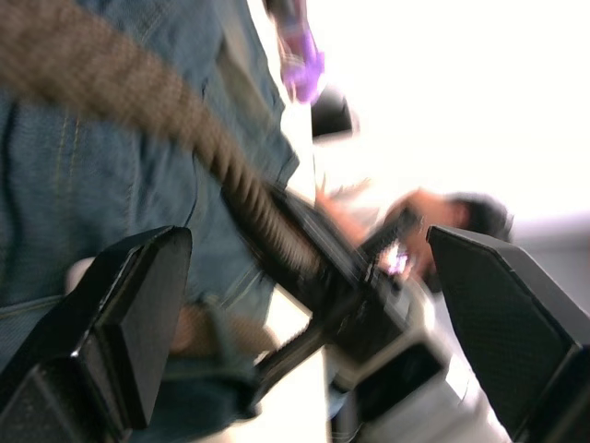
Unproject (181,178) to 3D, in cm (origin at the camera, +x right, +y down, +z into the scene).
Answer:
(-6.8, -2.5, 21.7)

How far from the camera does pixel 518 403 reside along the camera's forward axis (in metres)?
0.066

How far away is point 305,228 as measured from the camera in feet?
0.421

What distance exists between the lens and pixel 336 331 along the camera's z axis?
150 mm

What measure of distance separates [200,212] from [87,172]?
87 mm

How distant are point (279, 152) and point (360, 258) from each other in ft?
0.969

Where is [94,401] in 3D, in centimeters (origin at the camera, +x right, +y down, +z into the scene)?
(-3.2, 2.9, 5.8)

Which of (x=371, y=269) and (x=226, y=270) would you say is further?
(x=226, y=270)

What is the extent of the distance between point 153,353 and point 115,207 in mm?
117

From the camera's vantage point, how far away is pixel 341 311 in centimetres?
14.7

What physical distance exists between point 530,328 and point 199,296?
20.1cm

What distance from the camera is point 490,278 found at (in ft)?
0.245

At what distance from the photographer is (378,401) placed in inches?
5.58

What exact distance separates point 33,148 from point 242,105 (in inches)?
8.64

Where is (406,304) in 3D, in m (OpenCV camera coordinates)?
(0.045, 0.034, 0.148)

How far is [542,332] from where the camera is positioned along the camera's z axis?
61 mm

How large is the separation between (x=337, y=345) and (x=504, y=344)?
90 mm

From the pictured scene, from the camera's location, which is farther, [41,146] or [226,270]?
[226,270]

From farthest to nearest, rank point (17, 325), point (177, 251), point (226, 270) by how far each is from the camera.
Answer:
point (226, 270) → point (17, 325) → point (177, 251)

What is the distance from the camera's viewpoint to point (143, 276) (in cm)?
6.8

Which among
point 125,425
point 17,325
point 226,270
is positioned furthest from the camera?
point 226,270

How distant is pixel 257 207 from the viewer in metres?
0.119

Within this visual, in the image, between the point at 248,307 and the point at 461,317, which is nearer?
the point at 461,317
